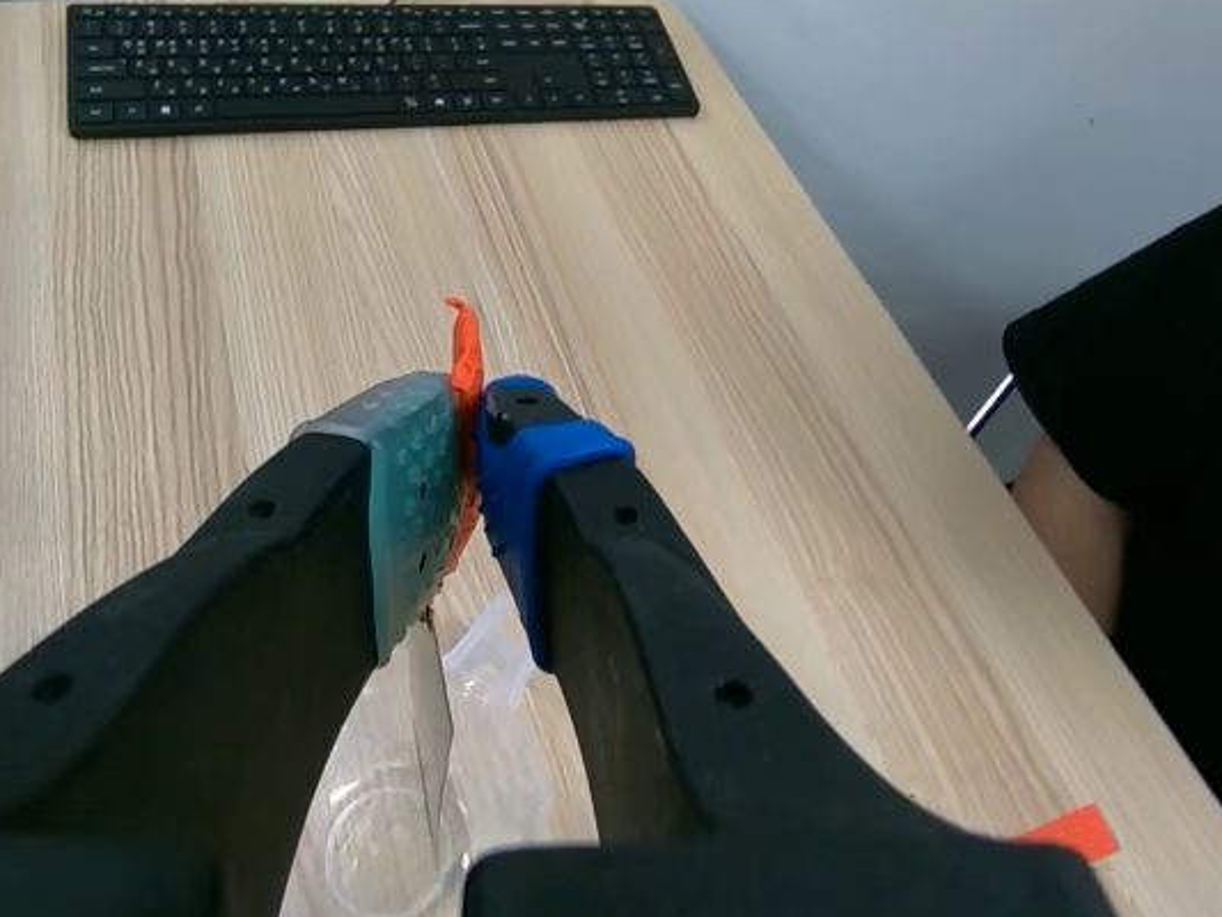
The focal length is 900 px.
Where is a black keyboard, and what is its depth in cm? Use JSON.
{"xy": [154, 67], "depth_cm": 55.8}
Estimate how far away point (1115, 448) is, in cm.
53.1
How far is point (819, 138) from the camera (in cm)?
78.0
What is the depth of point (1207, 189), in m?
0.694
